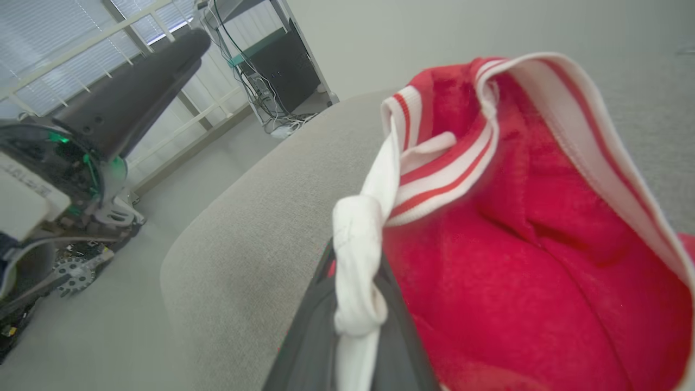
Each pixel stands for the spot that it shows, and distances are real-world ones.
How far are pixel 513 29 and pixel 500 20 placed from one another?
0.110ft

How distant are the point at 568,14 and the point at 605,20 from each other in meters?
0.060

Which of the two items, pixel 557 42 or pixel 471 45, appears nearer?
pixel 557 42

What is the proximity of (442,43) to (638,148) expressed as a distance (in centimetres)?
64.3

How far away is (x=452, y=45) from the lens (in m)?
0.654

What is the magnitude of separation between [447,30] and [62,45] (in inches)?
88.18

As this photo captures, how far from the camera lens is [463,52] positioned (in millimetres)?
649

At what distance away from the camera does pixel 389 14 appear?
2.317 ft

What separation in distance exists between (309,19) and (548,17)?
0.712 m

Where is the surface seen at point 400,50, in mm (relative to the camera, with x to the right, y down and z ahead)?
(158, -474, 760)

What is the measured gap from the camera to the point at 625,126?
7.19 inches

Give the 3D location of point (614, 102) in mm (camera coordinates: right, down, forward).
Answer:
(218, -92, 206)

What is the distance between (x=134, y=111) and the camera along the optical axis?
0.121 meters

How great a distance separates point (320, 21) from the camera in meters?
0.869

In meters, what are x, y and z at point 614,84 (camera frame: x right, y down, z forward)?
(0.238, -0.116, 0.223)

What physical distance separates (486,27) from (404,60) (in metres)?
0.245

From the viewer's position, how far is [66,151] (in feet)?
0.353

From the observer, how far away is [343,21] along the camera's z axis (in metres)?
0.813

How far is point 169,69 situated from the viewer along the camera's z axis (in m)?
0.127
